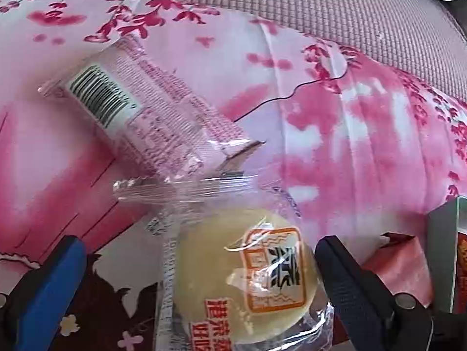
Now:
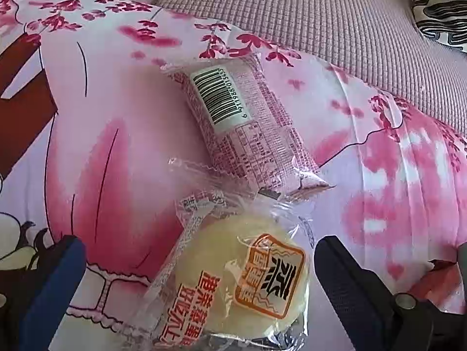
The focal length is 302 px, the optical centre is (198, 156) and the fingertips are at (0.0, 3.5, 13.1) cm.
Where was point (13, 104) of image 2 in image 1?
out of view
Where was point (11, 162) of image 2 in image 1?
out of view
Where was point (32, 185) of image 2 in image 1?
out of view
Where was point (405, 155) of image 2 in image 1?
[348, 108]
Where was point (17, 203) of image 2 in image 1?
out of view
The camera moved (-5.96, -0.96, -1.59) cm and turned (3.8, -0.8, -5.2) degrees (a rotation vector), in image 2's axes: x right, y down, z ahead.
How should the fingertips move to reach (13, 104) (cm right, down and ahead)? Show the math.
In image 1: out of view, so can't triangulate
Estimated depth ≈ 16.0 cm
Right of the camera ≈ -11.4 cm
Down from the camera ≈ -3.2 cm
Offset = (right, down, depth) - fingertips = (-11.4, -3.2, 16.0) - (0.0, 3.5, 13.1) = (-11.4, -6.7, 2.9) cm
Is that point where the fingertips would close? no
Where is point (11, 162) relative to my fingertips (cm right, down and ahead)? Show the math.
In image 1: out of view, so can't triangulate
Estimated depth ≈ 14.1 cm
Right of the camera ≈ -10.2 cm
Down from the camera ≈ 0.3 cm
Offset = (right, down, depth) - fingertips = (-10.2, 0.3, 14.1) - (0.0, 3.5, 13.1) = (-10.2, -3.2, 1.0) cm
Is that point where the fingertips would close? no
